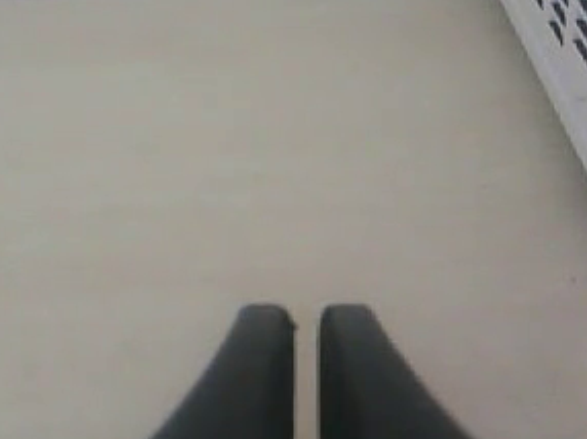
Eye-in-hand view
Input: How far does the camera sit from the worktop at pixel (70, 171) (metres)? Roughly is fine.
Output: 0.51
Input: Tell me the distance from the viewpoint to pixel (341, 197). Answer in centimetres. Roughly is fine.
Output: 48
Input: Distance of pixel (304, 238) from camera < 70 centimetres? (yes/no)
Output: Yes
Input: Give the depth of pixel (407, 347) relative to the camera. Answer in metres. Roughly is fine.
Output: 0.39
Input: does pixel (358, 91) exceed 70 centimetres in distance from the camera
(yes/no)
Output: No
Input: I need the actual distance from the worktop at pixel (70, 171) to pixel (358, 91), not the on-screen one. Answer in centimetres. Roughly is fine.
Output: 16
